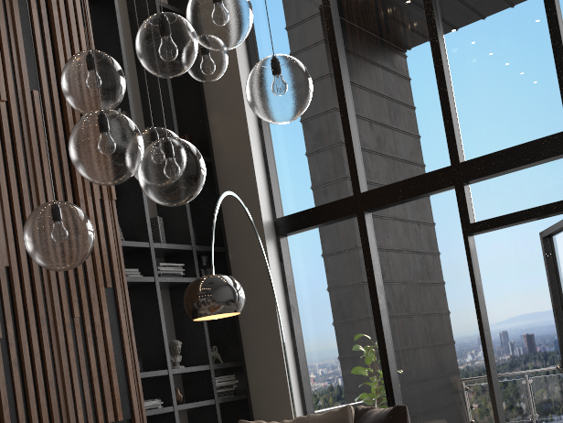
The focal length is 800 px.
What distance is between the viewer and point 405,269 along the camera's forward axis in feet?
21.2

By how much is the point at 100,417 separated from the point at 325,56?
11.8ft

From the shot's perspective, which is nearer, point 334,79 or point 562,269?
point 562,269

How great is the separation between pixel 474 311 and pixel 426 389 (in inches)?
28.9

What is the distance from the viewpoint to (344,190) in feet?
22.5

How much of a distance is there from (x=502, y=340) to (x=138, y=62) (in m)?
18.6

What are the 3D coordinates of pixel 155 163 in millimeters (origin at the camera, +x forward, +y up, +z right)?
(2725, 158, -423)

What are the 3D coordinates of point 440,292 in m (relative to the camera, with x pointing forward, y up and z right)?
(6.28, -0.63, 1.24)

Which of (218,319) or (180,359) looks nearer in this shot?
(180,359)

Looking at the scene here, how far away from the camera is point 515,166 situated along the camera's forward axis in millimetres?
5934

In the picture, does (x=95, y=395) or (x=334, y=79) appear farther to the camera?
(x=334, y=79)

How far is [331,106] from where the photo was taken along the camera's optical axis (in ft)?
23.0

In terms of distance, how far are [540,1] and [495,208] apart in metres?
1.47

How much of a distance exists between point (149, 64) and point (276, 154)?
4879 mm

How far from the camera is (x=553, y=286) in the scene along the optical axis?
6397 mm

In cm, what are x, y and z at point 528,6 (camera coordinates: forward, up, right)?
(611, 144, 176)

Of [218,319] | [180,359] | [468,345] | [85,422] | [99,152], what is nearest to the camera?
[99,152]

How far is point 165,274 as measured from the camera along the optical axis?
6533 mm

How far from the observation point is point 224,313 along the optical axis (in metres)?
3.98

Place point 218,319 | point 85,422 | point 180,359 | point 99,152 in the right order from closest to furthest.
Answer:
point 99,152
point 85,422
point 180,359
point 218,319

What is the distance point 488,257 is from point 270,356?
59.8 feet

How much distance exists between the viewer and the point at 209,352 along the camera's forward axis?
6622 mm

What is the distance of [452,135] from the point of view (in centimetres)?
623
